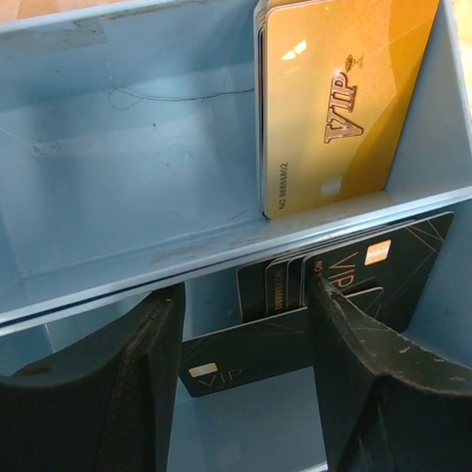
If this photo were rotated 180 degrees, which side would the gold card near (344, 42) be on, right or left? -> Left
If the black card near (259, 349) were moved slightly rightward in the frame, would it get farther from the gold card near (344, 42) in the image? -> No
